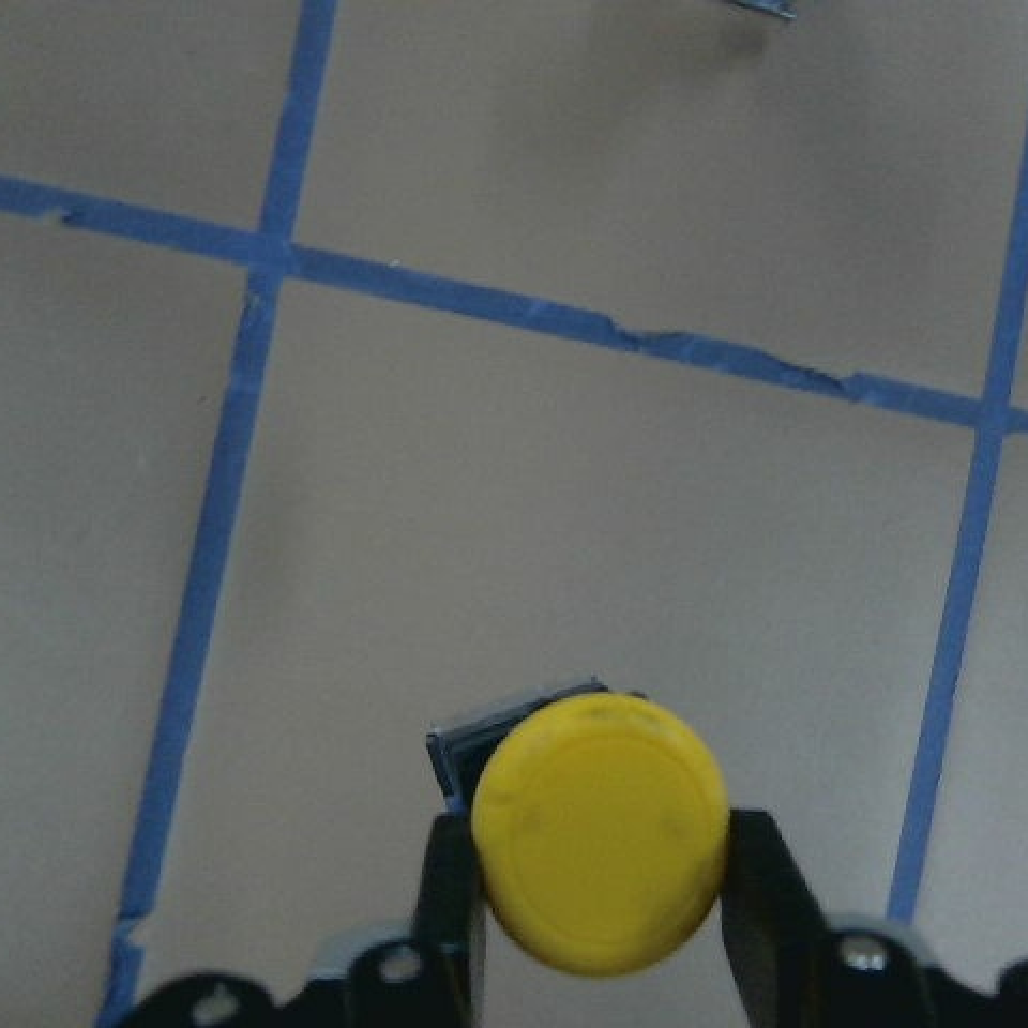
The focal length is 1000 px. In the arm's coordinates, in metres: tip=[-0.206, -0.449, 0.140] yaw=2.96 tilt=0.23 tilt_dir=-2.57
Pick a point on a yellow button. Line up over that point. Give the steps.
Yellow button: pixel (600, 832)
Going straight down, the gripper lands at: (600, 872)
Offset right in the image ~ -0.003 m
Offset up in the image ~ 0.011 m
Image right, in the arm's axes = (cos(yaw), sin(yaw)) = (cos(2.96), sin(2.96)) = (-0.984, 0.181)
Image up, in the arm's axes = (-sin(yaw), cos(yaw)) = (-0.181, -0.984)
Move = offset right * image right + offset up * image up = -0.003 * (-0.984, 0.181) + 0.011 * (-0.181, -0.984) = (0.001, -0.011) m
New position = tip + move = (-0.206, -0.449) + (0.001, -0.011) = (-0.205, -0.460) m
Length of the move = sqrt(0.001**2 + (-0.011)**2) = 0.011 m
Lined up before the move (within 0.02 m)? 0.011 < 0.02, so yes
